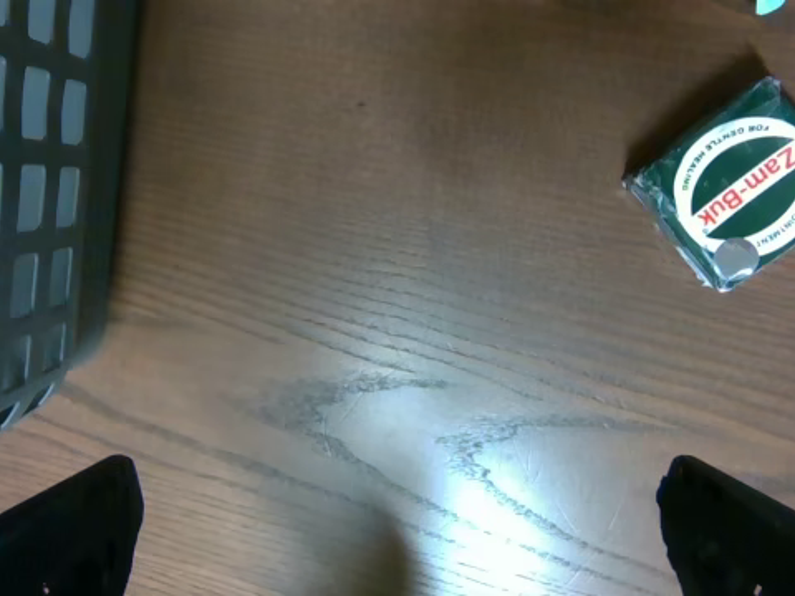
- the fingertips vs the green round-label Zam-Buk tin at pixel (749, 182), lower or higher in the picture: Lower
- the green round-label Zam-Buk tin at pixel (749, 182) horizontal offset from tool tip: Right: 143 millimetres
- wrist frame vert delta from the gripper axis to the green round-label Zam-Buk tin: Up: 20 millimetres
